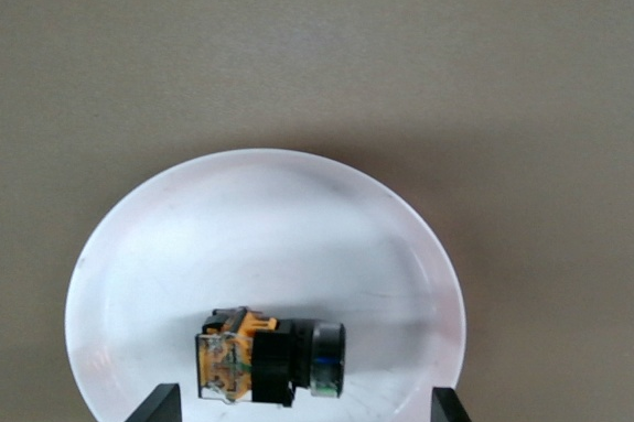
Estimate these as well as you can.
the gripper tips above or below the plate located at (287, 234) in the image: Below.
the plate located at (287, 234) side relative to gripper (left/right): Left.
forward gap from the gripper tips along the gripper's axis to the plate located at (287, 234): 4.6 cm.
